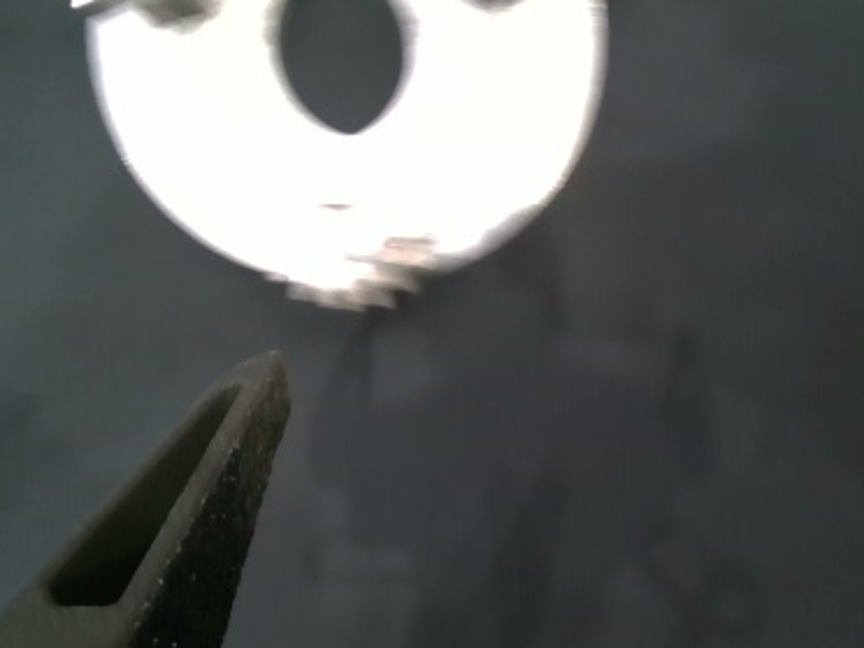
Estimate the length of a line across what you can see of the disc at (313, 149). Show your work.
Real span: about 14.0 cm
Edge pixels: (117, 149), (581, 149)
Span in pixels = 581 - 117 = 464 px
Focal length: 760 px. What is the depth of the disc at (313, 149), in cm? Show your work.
Distance = focal length * real span / span in pixels = 760 * 14.0 / 464 = 22.9 cm
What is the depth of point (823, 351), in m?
0.241
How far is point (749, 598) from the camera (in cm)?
25.9
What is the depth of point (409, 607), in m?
0.260
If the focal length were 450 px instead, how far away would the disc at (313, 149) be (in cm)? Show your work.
Distance = focal length * real span / span in pixels = 450 * 14.0 / 464 = 13.6 cm
